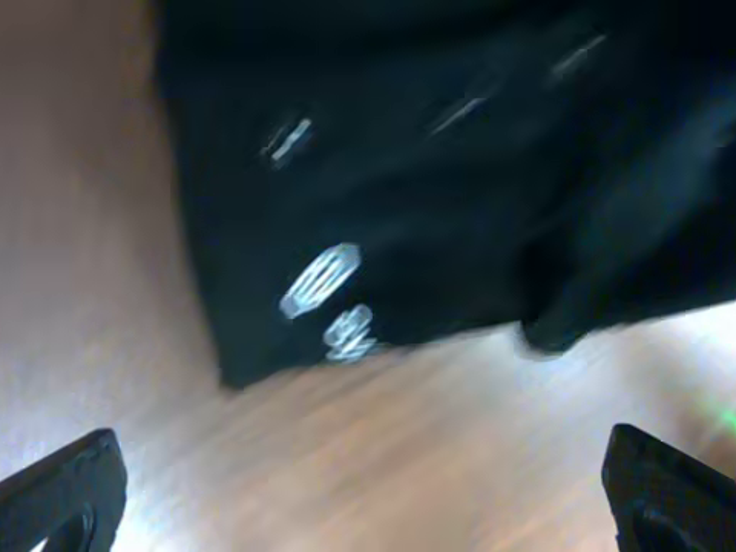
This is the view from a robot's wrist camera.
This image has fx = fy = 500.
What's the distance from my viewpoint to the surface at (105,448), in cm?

Approx. 8.9 cm.

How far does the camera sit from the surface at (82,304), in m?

Approx. 0.155 m.

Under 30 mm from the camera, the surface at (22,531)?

No.

